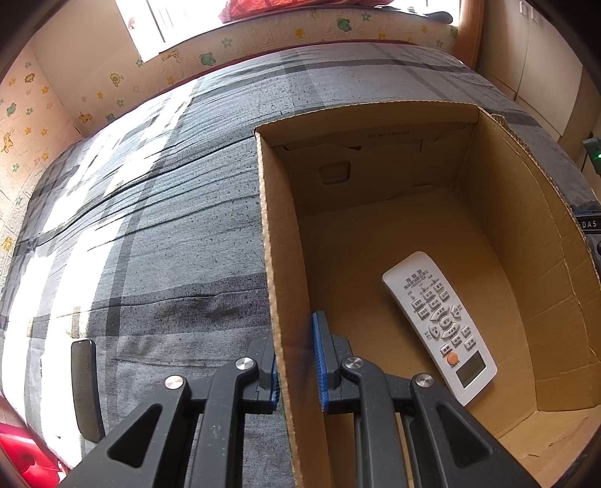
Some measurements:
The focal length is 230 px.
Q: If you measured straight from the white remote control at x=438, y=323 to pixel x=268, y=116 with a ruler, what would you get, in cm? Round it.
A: I get 41 cm.
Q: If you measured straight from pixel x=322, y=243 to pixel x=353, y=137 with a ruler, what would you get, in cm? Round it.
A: I get 10 cm.
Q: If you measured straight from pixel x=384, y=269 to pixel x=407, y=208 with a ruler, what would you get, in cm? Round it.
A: I get 8 cm.
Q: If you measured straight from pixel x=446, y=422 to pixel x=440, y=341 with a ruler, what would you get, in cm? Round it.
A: I get 11 cm.
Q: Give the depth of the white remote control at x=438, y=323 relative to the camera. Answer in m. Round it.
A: I'd estimate 0.15 m.
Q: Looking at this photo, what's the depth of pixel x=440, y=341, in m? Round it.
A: It's about 0.14 m away.
